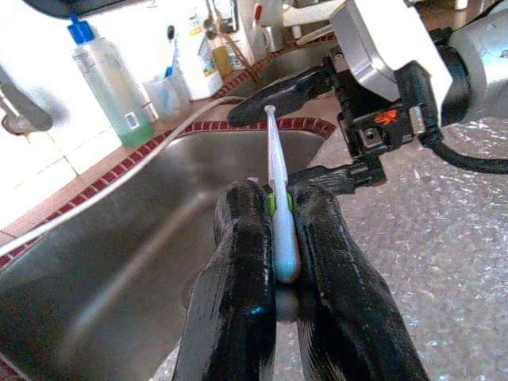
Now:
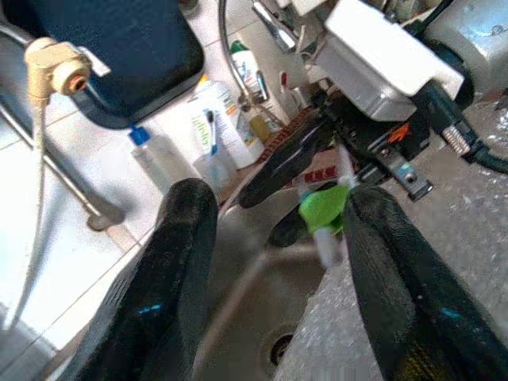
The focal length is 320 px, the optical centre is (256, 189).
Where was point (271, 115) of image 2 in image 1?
[236, 50]
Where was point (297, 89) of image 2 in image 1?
[269, 28]
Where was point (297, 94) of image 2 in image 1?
[268, 35]
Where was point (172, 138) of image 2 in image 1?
[120, 46]
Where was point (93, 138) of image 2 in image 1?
[18, 18]
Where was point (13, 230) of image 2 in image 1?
out of view
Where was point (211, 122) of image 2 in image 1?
[171, 39]
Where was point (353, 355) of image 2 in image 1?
hidden
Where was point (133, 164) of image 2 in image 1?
[69, 65]
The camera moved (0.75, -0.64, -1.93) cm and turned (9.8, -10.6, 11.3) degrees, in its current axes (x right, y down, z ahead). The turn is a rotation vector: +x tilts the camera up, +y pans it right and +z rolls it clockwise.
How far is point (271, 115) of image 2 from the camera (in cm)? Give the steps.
Same point in image 1: (236, 50)
Lens distortion: small
With the camera's turn undone = (236, 50) rotated by (-9.8, 10.6, -11.3) degrees = (274, 112)
Disparity in x = 274 - 271 = 3 px, too small to triangulate
Depth ≈ 83.8 cm
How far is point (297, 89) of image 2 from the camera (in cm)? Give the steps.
Same point in image 1: (269, 28)
Lens distortion: small
With the camera's turn undone = (269, 28) rotated by (-9.8, 10.6, -11.3) degrees = (301, 85)
Disparity in x = 301 - 297 = 4 px, too small to triangulate
Depth ≈ 88.0 cm
